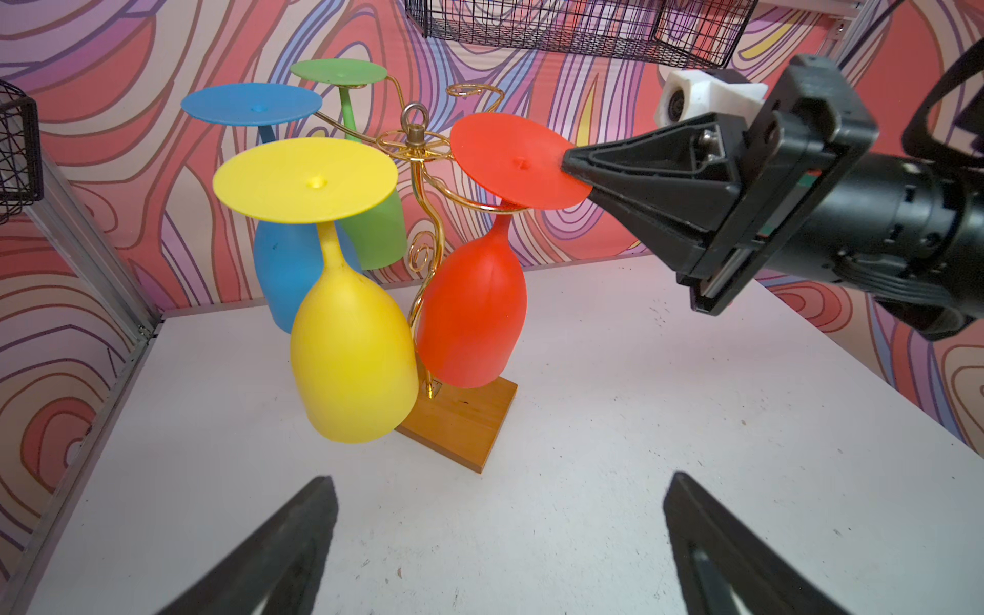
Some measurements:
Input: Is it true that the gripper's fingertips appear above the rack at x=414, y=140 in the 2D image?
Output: No.
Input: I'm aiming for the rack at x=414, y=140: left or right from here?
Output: The answer is left.
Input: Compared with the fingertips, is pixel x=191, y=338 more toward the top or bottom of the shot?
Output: Pixel x=191, y=338 is closer to the top edge than the fingertips.
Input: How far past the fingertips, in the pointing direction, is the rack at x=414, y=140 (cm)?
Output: 21 cm from the fingertips.
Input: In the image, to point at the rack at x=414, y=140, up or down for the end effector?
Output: Direction: up.
